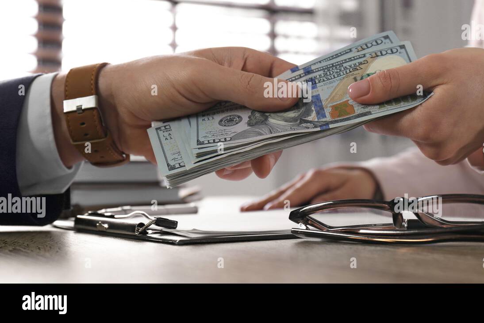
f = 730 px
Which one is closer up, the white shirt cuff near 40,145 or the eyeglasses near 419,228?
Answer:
The eyeglasses
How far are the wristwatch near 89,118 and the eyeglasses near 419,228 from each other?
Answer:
0.230 m
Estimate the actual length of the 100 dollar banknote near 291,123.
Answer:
0.172 m
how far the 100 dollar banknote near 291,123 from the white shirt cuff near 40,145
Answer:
0.166 m
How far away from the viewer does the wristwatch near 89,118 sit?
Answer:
0.481 m
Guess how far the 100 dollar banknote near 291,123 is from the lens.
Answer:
0.449 m
